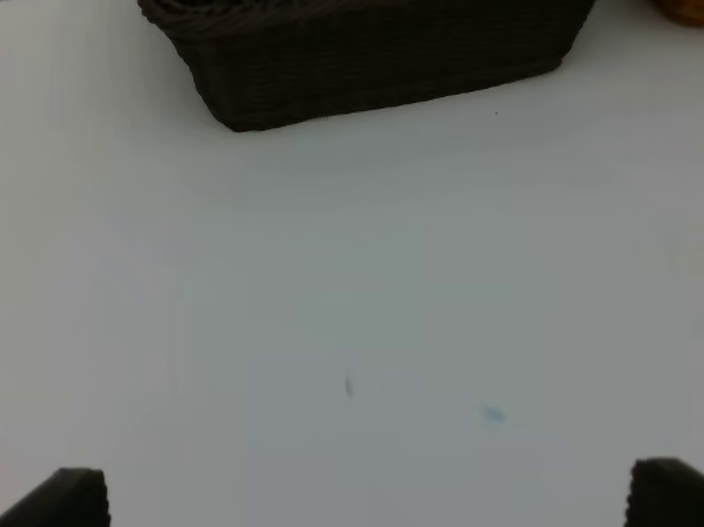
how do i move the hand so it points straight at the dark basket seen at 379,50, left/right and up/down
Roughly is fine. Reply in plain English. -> Aligning the claw with the dark basket seen at 379,50 in the gripper frame takes 2 centimetres right and 1 centimetre up.
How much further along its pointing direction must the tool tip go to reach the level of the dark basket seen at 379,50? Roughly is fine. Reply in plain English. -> The fingertips would draw level with the dark basket seen at 379,50 after a forward move of 39 centimetres.
